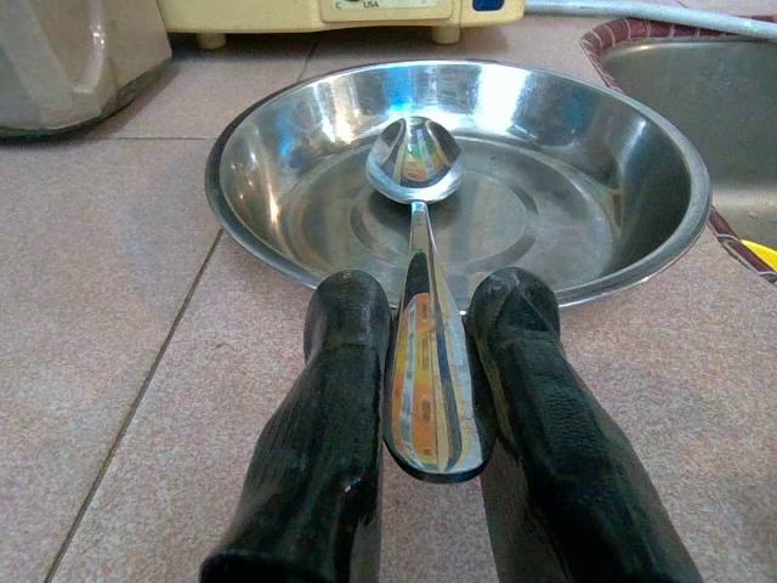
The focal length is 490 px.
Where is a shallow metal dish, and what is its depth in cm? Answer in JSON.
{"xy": [584, 191], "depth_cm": 19.7}
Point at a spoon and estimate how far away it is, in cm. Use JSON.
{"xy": [435, 436], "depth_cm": 7.4}
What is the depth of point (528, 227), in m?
0.19
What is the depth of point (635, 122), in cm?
18.7
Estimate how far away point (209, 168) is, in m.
0.16
